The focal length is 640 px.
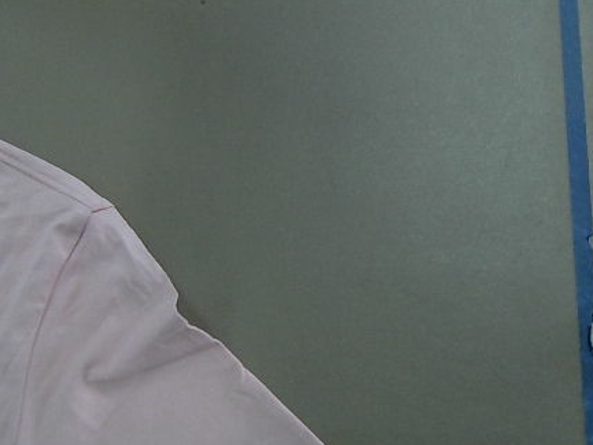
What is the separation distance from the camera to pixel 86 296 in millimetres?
341

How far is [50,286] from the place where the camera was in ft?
1.136

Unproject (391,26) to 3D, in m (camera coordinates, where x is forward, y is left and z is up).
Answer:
(0.371, -0.055, 0.113)

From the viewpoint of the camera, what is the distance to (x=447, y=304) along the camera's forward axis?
312 millimetres

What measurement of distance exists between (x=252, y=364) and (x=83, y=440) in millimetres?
90

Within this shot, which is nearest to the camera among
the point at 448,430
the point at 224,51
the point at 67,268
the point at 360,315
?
the point at 448,430

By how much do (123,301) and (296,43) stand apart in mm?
176

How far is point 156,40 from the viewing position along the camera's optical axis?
39.1 centimetres

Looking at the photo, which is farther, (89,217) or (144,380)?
(89,217)

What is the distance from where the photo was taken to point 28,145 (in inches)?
14.96

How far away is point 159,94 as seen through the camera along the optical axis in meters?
0.378

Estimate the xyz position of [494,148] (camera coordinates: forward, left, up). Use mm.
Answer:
(336, -105, 39)

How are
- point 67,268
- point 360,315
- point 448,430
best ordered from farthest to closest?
point 67,268, point 360,315, point 448,430

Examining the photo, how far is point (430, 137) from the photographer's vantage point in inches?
13.53

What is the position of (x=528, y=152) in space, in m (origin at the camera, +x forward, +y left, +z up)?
(0.332, -0.123, 0.037)

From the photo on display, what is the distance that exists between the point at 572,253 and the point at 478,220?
0.160ft

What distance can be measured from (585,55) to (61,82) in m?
0.302

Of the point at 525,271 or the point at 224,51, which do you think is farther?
the point at 224,51

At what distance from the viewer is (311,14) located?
382 mm

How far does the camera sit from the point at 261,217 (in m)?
0.343

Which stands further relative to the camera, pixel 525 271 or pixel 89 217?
pixel 89 217

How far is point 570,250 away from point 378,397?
120 mm

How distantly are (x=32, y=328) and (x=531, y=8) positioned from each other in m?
0.325
